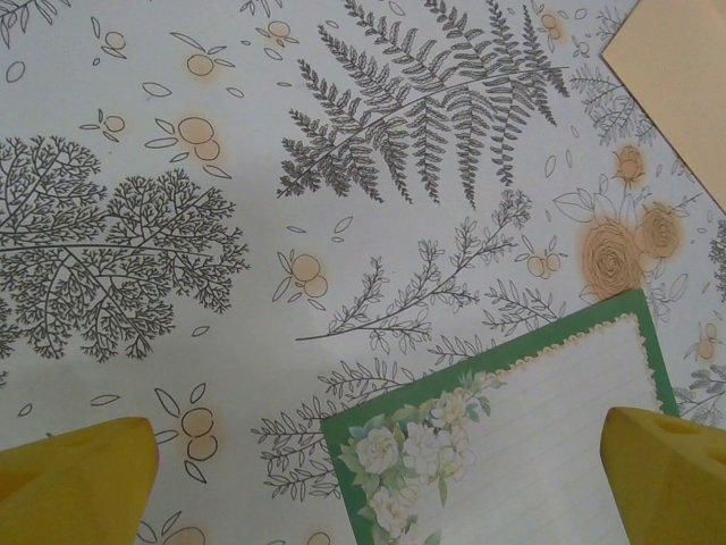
Taking the envelope at (x=681, y=81) as the starting point, is the letter at (x=533, y=432) up or down in the frame?
1. down
2. up
1. down
Seen from the wrist camera, is moving the envelope at (x=681, y=81) toward the letter at (x=533, y=432) a move to the right or to the left?
1. left
2. right
1. left
